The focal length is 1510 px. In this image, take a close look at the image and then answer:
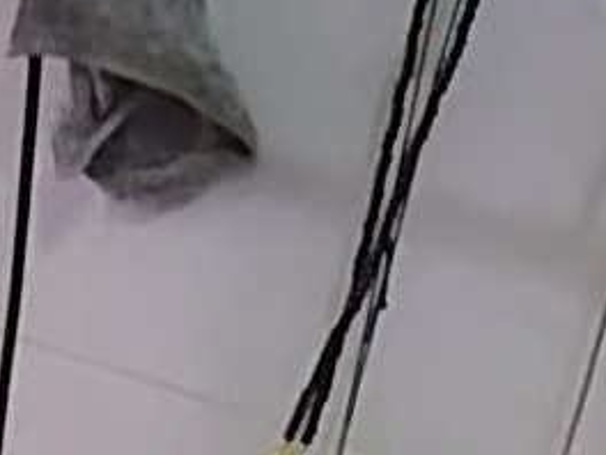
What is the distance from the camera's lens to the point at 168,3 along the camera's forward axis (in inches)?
27.83

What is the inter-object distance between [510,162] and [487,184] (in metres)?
0.020

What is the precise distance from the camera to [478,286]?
75.5 cm

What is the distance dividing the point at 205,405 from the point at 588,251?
0.772 ft

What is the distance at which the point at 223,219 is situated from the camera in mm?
816

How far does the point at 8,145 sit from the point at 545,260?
0.883 feet

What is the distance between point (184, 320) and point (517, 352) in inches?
7.53

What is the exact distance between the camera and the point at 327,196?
0.758 meters

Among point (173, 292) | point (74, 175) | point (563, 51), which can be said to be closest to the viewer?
point (563, 51)

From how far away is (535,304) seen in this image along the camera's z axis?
2.361ft

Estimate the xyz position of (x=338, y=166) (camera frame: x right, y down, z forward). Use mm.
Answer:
(18, -30, 752)

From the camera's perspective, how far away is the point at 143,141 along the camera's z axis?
29.58 inches

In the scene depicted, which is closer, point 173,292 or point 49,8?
point 49,8

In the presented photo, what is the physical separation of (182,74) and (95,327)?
0.211 meters

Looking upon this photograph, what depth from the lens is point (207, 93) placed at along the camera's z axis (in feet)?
2.337

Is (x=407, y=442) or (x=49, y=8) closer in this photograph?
(x=49, y=8)

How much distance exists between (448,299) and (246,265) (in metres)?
0.107

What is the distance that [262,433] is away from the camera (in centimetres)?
78.7

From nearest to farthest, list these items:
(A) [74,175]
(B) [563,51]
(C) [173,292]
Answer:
(B) [563,51] → (A) [74,175] → (C) [173,292]

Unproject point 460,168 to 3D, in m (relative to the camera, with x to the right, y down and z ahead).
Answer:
(0.078, -0.029, 0.760)

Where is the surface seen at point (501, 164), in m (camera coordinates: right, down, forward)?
(0.095, -0.030, 0.734)

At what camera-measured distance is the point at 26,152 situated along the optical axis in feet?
2.449
